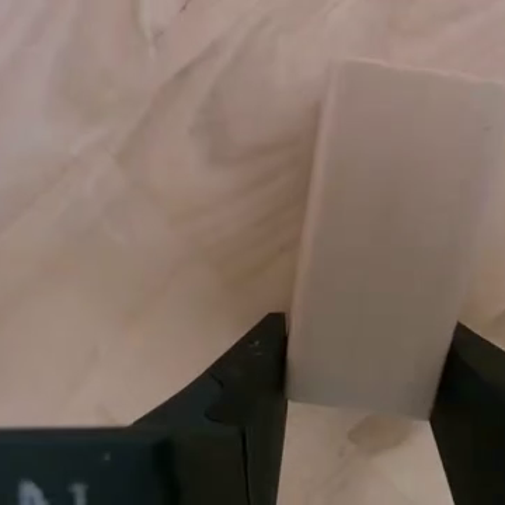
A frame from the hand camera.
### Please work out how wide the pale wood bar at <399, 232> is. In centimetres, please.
3.1 centimetres.

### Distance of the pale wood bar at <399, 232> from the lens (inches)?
3.2 inches.

